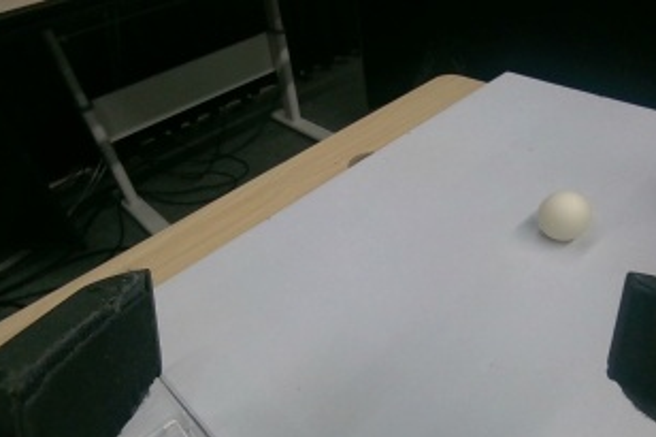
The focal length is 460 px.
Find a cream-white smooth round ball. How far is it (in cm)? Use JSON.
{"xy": [563, 212], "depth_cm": 36.0}
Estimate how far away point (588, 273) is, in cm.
35.7
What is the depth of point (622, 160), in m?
0.451
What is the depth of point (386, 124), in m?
0.594
